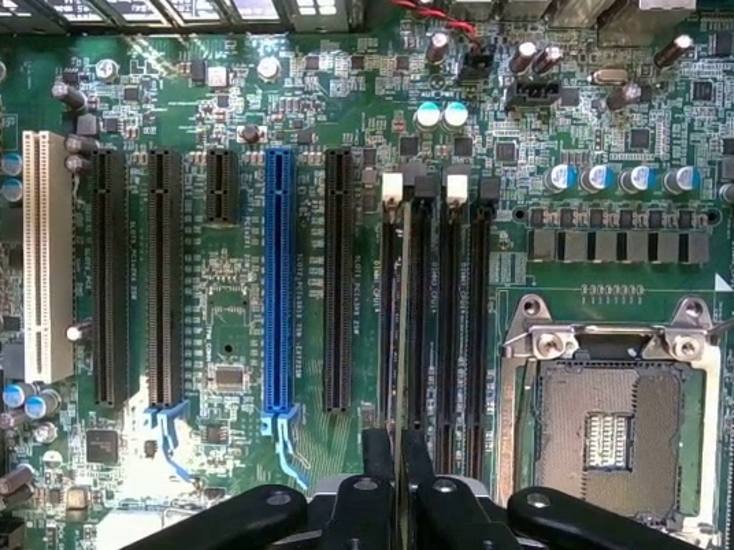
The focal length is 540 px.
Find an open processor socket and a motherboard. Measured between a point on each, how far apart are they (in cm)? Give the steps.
Open processor socket: pixel (605, 433), depth ≈ 18.8 cm
Motherboard: pixel (228, 114), depth ≈ 19.1 cm
Difference across the image ≈ 17.4 cm
Depth difference = 19.1 − 18.8 = 0.3 cm
Straight-line distance = √(difference across the image² + depth difference²) = √(17.4² + 0.3²) = 17.4 cm
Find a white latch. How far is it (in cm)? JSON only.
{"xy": [392, 188], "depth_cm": 17.1}
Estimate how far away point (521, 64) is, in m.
0.179
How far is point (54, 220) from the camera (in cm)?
18.3
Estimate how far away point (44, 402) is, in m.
0.190
